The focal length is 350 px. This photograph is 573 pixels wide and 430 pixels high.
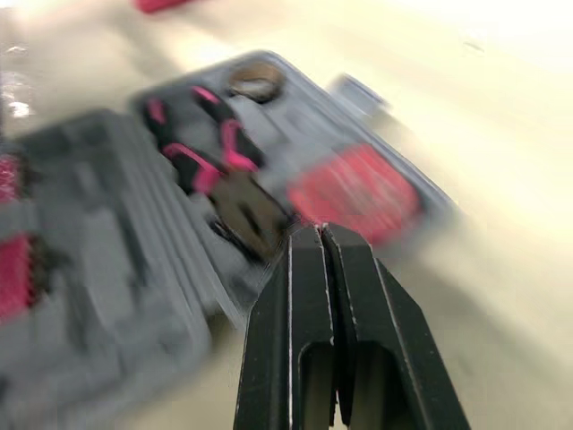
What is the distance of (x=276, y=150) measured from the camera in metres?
0.216

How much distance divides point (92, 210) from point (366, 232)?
153mm

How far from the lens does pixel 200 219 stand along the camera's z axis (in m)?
0.180

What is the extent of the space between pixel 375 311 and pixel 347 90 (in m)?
0.223

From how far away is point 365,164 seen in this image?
0.637ft

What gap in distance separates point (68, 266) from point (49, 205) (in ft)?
0.180

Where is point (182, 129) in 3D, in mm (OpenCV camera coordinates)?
(-71, -57, 240)

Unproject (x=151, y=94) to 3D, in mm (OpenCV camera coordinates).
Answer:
(-98, -86, 255)

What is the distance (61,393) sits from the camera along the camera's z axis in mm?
141

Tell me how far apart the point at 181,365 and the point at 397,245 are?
109 mm

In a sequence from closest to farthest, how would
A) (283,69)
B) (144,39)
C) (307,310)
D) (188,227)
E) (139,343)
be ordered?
1. (307,310)
2. (139,343)
3. (188,227)
4. (283,69)
5. (144,39)

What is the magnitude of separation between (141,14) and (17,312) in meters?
0.381

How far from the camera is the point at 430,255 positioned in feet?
0.569

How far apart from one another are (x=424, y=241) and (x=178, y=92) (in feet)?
0.651

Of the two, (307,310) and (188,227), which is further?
(188,227)

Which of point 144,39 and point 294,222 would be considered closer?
point 294,222

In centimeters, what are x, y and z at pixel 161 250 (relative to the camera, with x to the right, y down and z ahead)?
(-6.2, 1.9, 17.4)

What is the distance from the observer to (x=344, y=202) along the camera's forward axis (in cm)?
18.0

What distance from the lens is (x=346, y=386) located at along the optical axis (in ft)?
0.198

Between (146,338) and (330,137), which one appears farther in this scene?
(330,137)

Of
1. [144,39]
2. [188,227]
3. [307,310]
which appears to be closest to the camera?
[307,310]

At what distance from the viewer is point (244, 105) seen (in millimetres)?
247

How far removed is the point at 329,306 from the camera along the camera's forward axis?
2.45 inches
